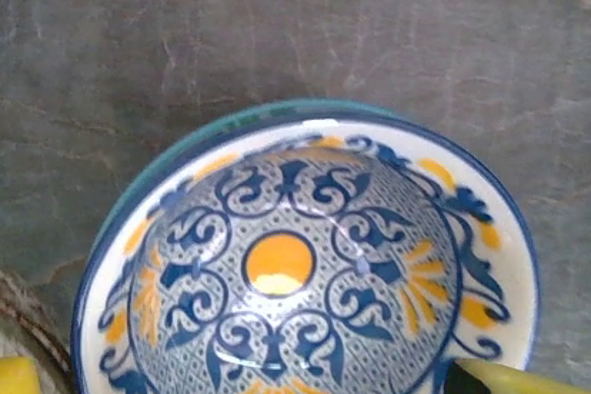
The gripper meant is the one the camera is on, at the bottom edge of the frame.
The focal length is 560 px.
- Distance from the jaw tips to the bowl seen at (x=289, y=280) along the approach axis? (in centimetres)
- Moving straight along its axis, the tool tip reaches the level of the bowl seen at (x=289, y=280) after 8.4 centimetres.
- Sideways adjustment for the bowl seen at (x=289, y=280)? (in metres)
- The sideways correction needed to align the end effector with the bowl seen at (x=289, y=280) is 0.018 metres right.
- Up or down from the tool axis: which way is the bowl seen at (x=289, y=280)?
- For pointing at the bowl seen at (x=289, y=280), the required vertical shift in the tool frame is down.
